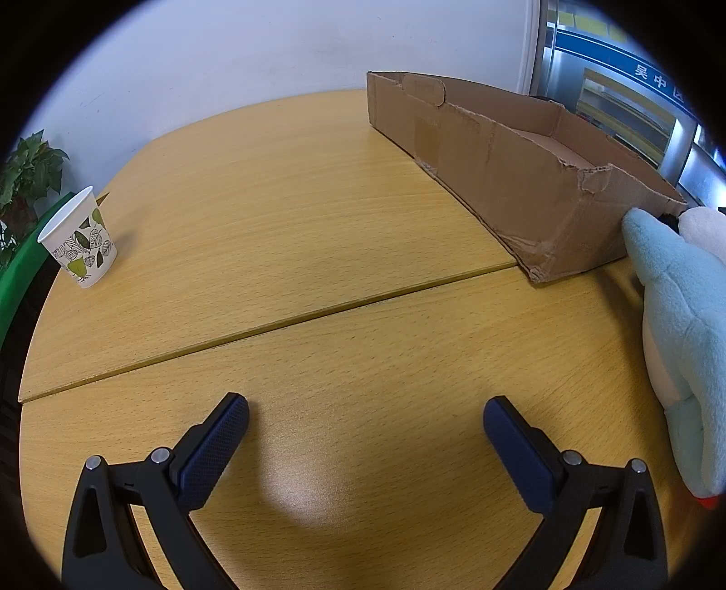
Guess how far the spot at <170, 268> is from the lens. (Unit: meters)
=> 0.169 meters
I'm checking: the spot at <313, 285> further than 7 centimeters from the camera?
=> Yes
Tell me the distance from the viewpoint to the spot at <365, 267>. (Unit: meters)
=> 0.169 meters
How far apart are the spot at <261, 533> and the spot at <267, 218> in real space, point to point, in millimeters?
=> 201 millimeters
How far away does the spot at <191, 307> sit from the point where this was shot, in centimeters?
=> 15.0 centimeters
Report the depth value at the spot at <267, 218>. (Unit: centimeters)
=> 19.6 centimeters
